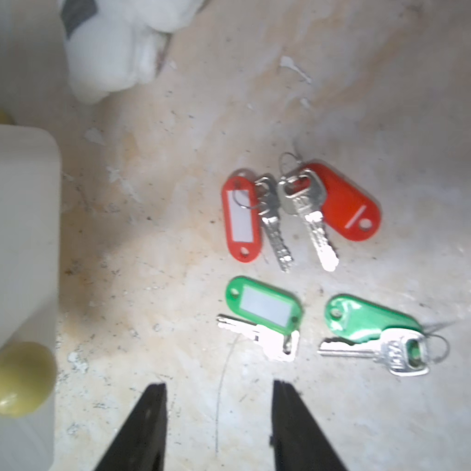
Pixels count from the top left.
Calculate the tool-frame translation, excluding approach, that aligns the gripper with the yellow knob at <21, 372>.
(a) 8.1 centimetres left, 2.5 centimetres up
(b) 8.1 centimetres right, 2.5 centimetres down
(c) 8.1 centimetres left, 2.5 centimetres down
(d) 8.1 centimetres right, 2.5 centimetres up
(c) 8.1 centimetres left, 2.5 centimetres down
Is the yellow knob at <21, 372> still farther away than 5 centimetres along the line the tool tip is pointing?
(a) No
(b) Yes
(a) No
